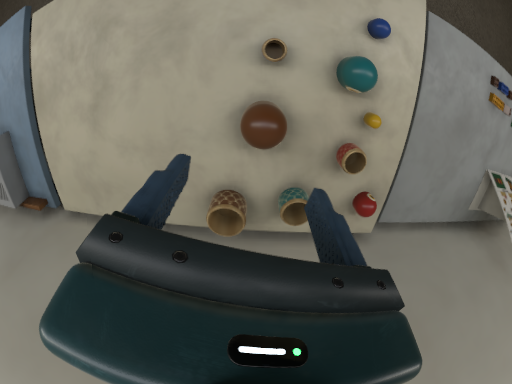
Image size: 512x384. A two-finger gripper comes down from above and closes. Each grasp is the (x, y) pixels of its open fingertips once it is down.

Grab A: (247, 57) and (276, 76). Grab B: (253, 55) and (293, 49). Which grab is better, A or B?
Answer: B

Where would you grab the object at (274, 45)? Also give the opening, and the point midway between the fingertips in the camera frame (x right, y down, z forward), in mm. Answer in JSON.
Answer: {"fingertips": [[258, 41], [288, 61]], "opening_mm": 64, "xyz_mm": [32, -252, 331]}

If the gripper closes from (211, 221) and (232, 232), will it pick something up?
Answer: No

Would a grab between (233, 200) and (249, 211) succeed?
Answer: No

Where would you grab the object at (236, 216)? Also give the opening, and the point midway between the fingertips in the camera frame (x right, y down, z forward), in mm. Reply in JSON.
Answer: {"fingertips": [[208, 202], [248, 212]], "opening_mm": 90, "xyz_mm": [-59, 34, 468]}

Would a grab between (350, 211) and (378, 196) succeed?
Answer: Yes

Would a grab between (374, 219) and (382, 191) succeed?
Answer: No

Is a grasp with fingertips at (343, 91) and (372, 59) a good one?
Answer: Yes

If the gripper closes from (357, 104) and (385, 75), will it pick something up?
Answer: No

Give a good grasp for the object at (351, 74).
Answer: [[357, 51], [357, 97]]

